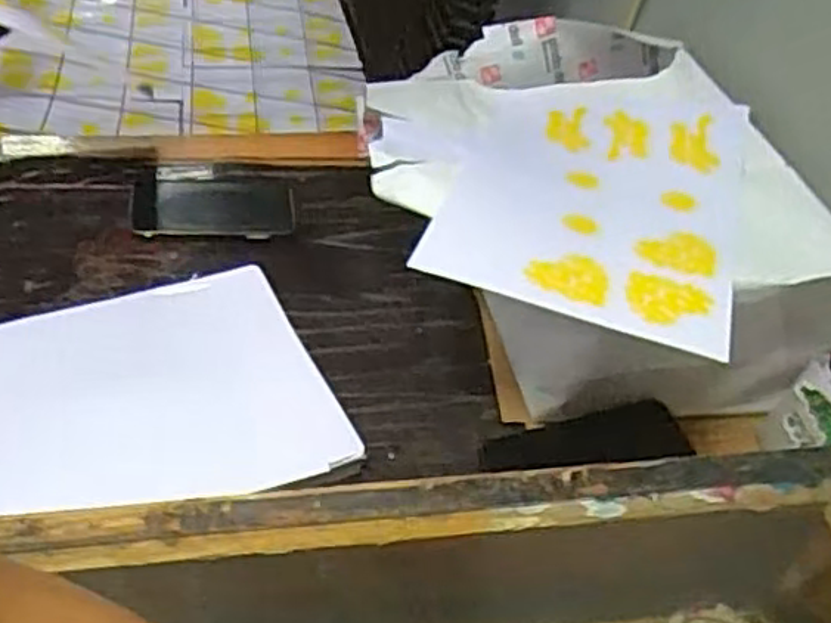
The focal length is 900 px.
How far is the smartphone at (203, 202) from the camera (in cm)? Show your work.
Opposite edges: (130, 204), (295, 207)
Physical size parallel to the image plane ~ 16.7 cm
Size in the image = sqrt((295 - 130)**2 + (207 - 204)**2) = 165 px
Depth = focal length * physical size / size in the image = 900 * 16.7 / 165 = 91.1 cm
